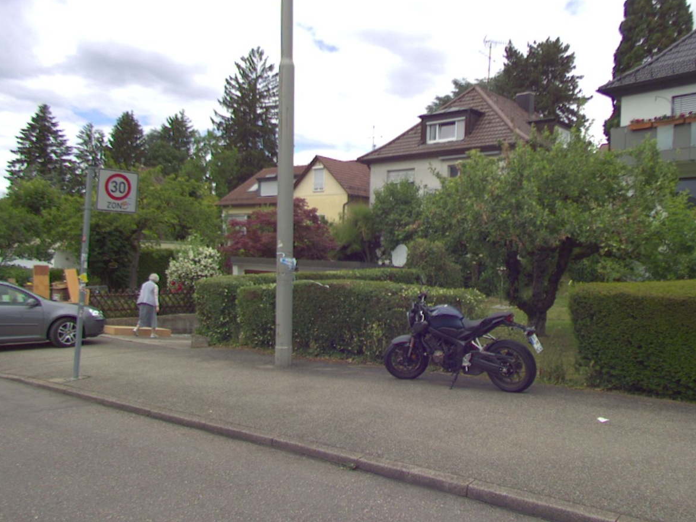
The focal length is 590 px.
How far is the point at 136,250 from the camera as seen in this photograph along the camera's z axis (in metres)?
23.4

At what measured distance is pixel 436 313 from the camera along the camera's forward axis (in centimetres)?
719

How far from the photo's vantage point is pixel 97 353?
10855 mm

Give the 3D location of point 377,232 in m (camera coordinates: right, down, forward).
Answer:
(1.24, -1.16, 24.63)

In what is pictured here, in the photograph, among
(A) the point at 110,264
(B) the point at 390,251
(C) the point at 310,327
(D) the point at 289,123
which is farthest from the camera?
(A) the point at 110,264

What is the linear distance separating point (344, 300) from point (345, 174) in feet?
117

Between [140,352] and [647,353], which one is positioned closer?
[647,353]

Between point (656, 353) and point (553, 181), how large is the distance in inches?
147

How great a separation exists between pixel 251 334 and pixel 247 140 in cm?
6731

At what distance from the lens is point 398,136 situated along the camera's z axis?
1325 inches

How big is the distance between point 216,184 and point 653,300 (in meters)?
63.4

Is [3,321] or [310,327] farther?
[3,321]

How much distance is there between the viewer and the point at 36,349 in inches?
471

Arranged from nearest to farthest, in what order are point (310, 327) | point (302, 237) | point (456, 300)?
point (456, 300), point (310, 327), point (302, 237)

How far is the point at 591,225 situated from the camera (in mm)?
8895

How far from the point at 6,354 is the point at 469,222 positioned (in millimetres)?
8845

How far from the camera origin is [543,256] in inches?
445

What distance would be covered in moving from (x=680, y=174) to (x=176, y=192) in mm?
18038

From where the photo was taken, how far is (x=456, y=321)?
23.1 ft

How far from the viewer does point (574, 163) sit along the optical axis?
9.22 meters

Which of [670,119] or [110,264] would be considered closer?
[670,119]

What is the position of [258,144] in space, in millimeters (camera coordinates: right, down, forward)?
(-11085, -14262, 74514)

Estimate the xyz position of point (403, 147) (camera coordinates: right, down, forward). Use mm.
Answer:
(3114, -6108, 32316)
